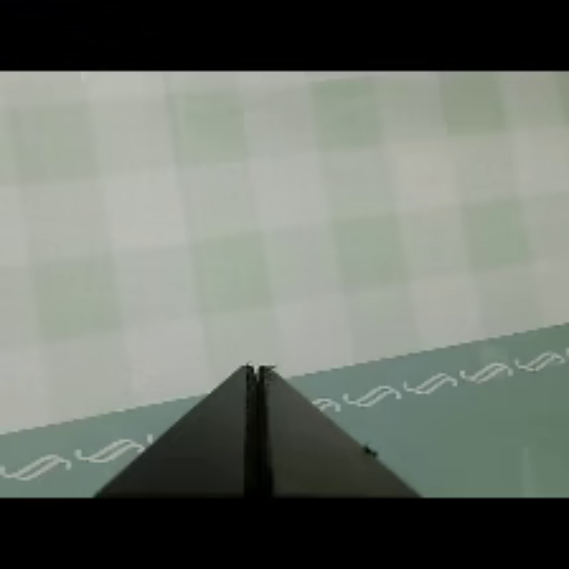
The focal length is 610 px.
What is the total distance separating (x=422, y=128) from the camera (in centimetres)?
34.6

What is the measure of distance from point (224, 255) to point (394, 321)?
0.329ft

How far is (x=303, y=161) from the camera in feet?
1.082

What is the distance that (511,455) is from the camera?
34.2 centimetres

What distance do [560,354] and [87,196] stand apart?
27.8cm

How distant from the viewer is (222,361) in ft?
1.027

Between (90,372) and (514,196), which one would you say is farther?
(514,196)

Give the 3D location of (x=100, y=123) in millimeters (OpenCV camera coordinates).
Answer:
(-83, -87, 309)

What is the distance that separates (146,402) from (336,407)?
0.326 feet

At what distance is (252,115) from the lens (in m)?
0.326

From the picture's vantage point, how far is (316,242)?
0.328 meters

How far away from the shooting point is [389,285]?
13.22 inches

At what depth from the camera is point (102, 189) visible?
12.07 inches

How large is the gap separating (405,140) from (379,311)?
97 millimetres

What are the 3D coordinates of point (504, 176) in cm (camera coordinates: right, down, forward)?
(13.9, -6.9, 35.5)

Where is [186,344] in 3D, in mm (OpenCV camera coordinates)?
(-40, 25, 310)

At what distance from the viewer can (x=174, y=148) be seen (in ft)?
1.036

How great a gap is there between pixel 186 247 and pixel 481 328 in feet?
0.562

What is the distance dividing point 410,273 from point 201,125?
0.138 m
